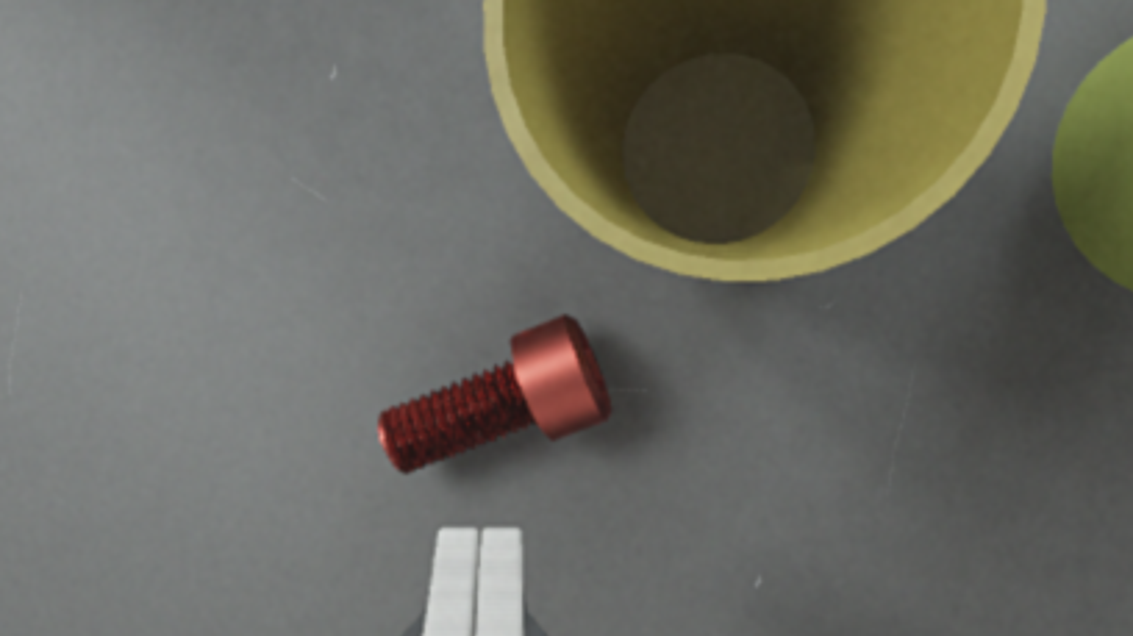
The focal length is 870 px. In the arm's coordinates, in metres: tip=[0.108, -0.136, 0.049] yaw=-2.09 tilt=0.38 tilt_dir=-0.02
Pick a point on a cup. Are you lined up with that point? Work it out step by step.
Cup: at (765, 1)
Where the gripper would land: (550, 478)
Error right in the image ≈ 0.055 m
Error up in the image ≈ 0.119 m
Image right, in the arm's axes = (cos(yaw), sin(yaw)) = (cos(-2.09), sin(-2.09)) = (-0.496, -0.868)
Image up, in the arm's axes = (-sin(yaw), cos(yaw)) = (0.868, -0.496)
Move = error right × image right + error up × image up = 0.055 × (-0.496, -0.868) + 0.119 × (0.868, -0.496) = (0.076, -0.107) m
New position = tip + move = (0.108, -0.136) + (0.076, -0.107) = (0.184, -0.243) m
Distance to move = √(0.076² + (-0.107)²) = 0.131 m
Lined up (within 0.02 m)? 0.131 ≥ 0.02, so no
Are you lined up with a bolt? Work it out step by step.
Bolt: at (504, 398)
Where the gripper would land: (550, 478)
Error right in the image ≈ -0.009 m
Error up in the image ≈ 0.025 m
Image right, in the arm's axes = (cos(yaw), sin(yaw)) = (cos(-2.09), sin(-2.09)) = (-0.496, -0.868)
Image up, in the arm's axes = (-sin(yaw), cos(yaw)) = (0.868, -0.496)
Move = error right × image right + error up × image up = -0.009 × (-0.496, -0.868) + 0.025 × (0.868, -0.496) = (0.026, -0.005) m
New position = tip + move = (0.108, -0.136) + (0.026, -0.005) = (0.134, -0.141) m
Distance to move = √(0.026² + (-0.005)²) = 0.026 m
Lined up (within 0.02 m)? 0.026 ≥ 0.02, so no
